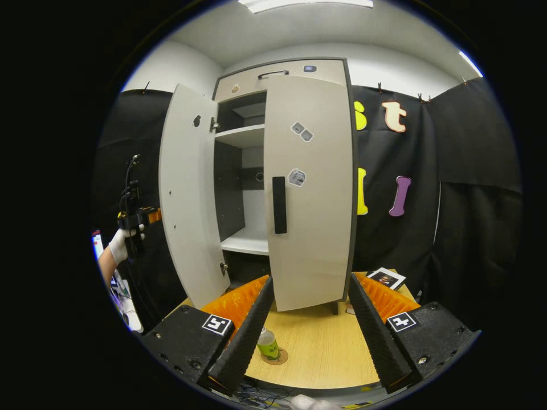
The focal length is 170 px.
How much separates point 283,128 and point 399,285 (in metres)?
0.773

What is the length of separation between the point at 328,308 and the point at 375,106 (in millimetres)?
1347

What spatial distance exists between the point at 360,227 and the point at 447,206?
2.213 ft

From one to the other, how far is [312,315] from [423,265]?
986 millimetres

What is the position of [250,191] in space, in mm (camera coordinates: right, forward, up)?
(-117, 863, 77)

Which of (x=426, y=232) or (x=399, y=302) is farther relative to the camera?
(x=426, y=232)

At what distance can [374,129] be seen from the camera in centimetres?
83.5

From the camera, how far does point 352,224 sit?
0.465 metres

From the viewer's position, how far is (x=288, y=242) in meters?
0.436

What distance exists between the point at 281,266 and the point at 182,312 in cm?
40.0

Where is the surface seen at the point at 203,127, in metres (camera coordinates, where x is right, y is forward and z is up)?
(-0.269, 0.516, 0.321)

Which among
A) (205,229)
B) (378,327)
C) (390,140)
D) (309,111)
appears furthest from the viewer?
(390,140)

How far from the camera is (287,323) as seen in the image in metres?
0.526

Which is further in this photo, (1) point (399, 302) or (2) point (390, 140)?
(2) point (390, 140)

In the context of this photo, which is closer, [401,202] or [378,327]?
[378,327]

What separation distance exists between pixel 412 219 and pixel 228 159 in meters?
1.145

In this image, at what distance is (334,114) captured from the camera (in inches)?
16.06

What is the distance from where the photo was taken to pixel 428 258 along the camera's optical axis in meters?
0.803

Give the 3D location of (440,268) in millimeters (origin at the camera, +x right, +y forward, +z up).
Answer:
(1150, 669, -492)

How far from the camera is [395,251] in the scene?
2.987 ft

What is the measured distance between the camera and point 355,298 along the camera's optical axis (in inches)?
4.10

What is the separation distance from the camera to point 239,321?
77 millimetres

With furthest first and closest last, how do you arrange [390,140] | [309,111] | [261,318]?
[390,140]
[309,111]
[261,318]
